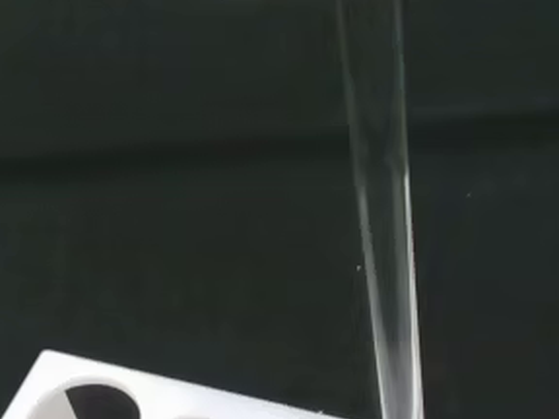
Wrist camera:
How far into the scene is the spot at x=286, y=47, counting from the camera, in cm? 55.3 cm.
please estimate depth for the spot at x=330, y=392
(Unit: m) 0.411 m.
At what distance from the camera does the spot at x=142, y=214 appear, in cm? 48.6 cm.
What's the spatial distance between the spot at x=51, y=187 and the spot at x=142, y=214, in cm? 4.7 cm.
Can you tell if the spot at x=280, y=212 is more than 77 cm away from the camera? Nope.
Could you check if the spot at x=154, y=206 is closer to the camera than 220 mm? Nope.
